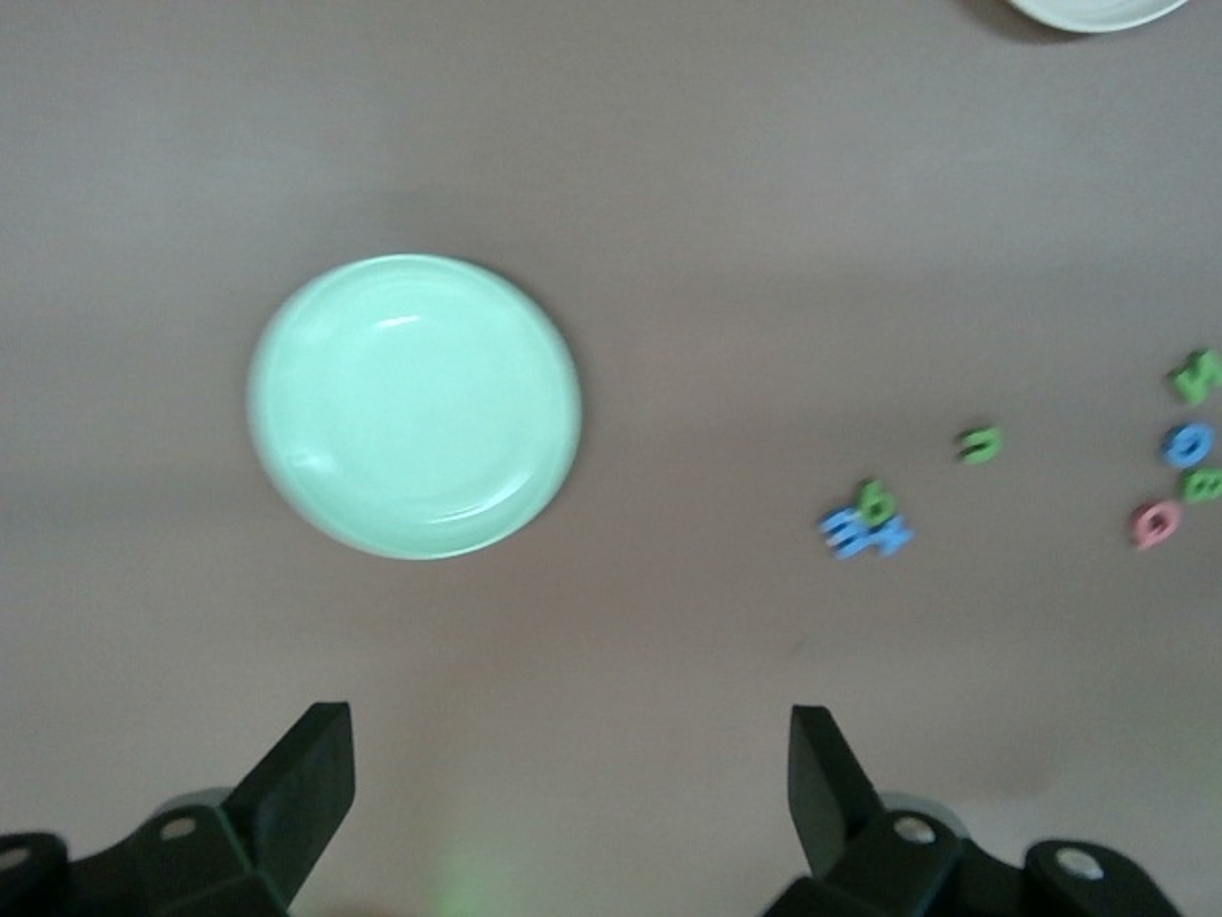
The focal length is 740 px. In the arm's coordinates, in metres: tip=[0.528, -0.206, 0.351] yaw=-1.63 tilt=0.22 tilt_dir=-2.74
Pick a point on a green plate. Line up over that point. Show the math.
Green plate: at (417, 400)
Spot straight below the gripper: (550, 417)
Gap right in the picture ≈ -0.088 m
Gap up in the picture ≈ 0.013 m
Picture right, in the arm's axes = (cos(yaw), sin(yaw)) = (cos(-1.63), sin(-1.63)) = (-0.059, -0.998)
Picture up, in the arm's axes = (-sin(yaw), cos(yaw)) = (0.998, -0.059)
Move = gap right * picture right + gap up * picture up = -0.088 * (-0.059, -0.998) + 0.013 * (0.998, -0.059) = (0.018, 0.087) m
New position = tip + move = (0.528, -0.206) + (0.018, 0.087) = (0.546, -0.119) m
Length of the move = sqrt(0.018^2 + 0.087^2) = 0.089 m
Lined up to begin with (within 0.02 m)? 0.089 >= 0.02, so no
